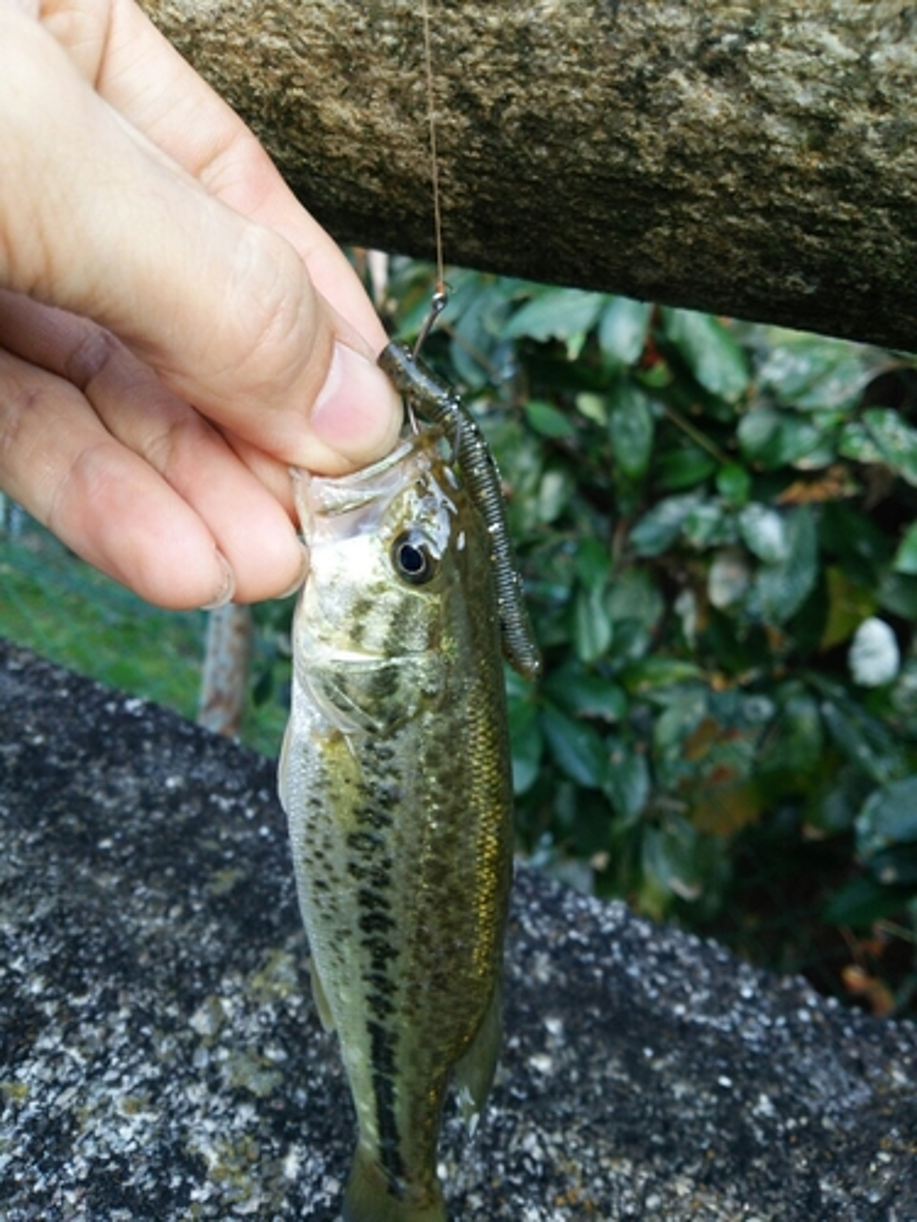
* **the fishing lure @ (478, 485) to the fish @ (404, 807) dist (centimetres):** 5.1
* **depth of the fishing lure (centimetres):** 29.3
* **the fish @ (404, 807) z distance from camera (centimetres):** 29.6
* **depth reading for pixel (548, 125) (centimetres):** 27.6
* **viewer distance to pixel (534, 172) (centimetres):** 28.3
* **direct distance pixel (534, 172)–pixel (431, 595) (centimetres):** 6.6
